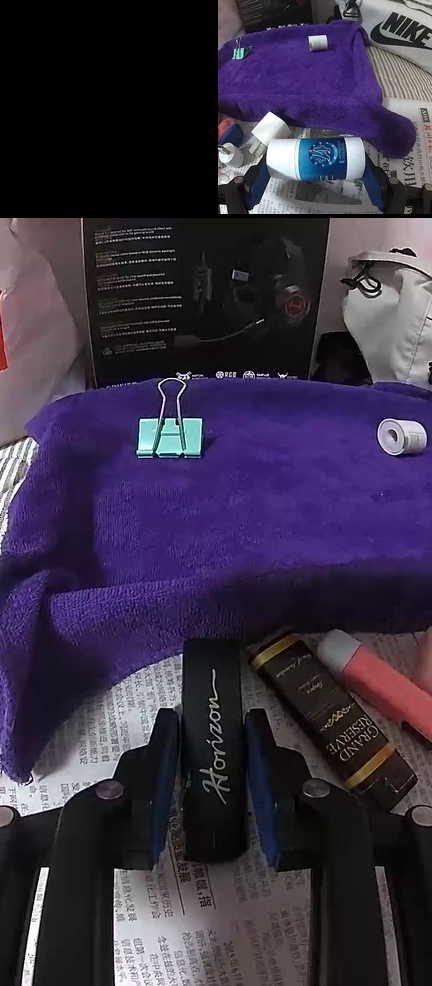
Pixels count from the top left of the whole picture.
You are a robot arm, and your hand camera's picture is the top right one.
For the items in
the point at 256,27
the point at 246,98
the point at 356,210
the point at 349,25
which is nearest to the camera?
the point at 356,210

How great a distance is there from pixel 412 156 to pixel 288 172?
124mm

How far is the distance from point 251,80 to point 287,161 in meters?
0.162

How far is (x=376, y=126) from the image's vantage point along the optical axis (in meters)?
0.110

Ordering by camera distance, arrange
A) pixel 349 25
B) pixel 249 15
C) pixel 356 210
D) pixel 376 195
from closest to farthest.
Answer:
pixel 376 195
pixel 356 210
pixel 349 25
pixel 249 15

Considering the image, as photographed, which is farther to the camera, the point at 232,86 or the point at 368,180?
the point at 232,86

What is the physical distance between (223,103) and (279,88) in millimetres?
78

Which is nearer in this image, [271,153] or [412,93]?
[271,153]

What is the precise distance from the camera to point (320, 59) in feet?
0.692

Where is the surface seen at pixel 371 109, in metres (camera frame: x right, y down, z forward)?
(0.039, 0.002, 0.107)

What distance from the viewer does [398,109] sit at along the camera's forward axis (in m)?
0.147

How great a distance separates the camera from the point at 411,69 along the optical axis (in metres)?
0.208

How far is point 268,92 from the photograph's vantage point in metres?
0.171

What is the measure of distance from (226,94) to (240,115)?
3.2 centimetres

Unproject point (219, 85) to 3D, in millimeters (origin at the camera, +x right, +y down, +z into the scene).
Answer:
(-200, -46, 195)

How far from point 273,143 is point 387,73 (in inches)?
7.59

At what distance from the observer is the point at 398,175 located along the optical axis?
0.103 meters

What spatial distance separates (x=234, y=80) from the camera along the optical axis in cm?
19.6

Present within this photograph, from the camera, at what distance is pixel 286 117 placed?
13.0cm

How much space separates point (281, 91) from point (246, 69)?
0.374 ft

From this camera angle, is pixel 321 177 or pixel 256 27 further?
pixel 256 27

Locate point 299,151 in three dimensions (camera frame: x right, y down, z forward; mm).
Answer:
(-18, 32, 91)

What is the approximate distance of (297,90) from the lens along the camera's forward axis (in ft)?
0.557
